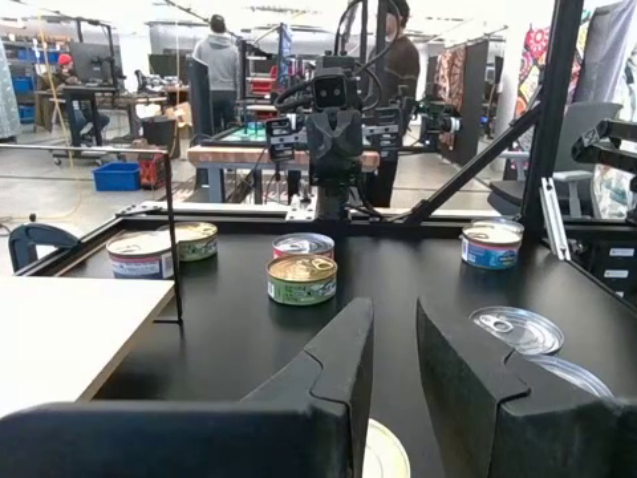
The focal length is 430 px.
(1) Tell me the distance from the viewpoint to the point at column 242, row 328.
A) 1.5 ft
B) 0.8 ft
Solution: A
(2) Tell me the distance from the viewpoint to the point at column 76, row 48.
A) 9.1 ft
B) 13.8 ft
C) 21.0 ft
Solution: B
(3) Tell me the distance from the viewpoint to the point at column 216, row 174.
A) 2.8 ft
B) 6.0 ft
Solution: B
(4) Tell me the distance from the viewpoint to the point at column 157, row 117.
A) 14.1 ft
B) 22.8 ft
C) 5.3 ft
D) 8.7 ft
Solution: A
